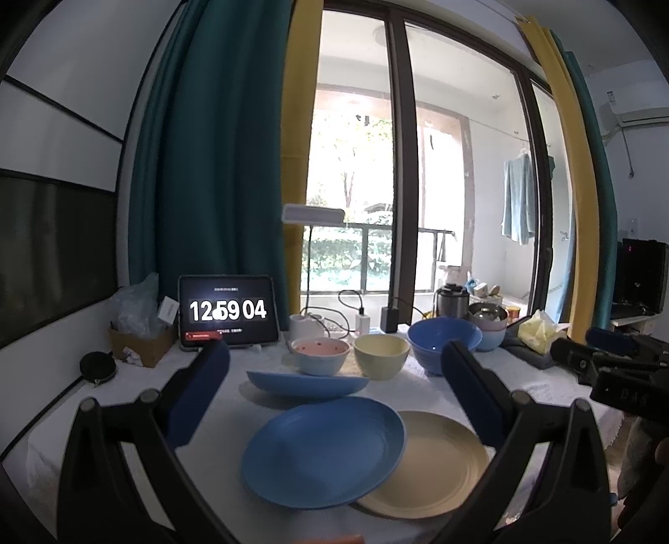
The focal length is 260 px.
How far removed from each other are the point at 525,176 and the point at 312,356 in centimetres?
205.7

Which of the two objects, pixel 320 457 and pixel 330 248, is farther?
pixel 330 248

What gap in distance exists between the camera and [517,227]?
1640mm

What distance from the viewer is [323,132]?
2029mm

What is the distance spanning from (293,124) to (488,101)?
2.91 m

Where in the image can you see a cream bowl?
(381, 355)

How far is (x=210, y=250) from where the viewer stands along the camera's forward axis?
0.61 metres

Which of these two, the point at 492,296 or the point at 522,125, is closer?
the point at 492,296

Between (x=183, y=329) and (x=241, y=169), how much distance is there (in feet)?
1.38

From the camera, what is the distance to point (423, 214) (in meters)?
2.35

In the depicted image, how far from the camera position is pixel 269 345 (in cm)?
61.1

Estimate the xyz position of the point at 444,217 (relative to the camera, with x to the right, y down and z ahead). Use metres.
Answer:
(1.116, -0.525, 2.364)

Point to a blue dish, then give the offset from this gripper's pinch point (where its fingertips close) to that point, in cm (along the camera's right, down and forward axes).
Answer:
(307, 384), offset (-3.2, 11.3, 17.8)

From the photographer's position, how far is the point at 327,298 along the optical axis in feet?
7.62

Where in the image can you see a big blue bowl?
[443,341]

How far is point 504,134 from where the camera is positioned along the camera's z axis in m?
2.13

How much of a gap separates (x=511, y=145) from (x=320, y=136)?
6.991ft

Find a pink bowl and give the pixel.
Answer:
[321, 355]

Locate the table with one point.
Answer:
(540, 389)

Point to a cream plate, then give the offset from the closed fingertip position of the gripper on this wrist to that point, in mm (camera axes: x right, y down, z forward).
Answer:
(439,465), offset (138, 216, 107)

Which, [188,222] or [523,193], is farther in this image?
[523,193]

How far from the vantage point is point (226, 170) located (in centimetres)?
59.5

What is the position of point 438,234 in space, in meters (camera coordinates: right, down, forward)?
(1.079, -0.359, 2.441)
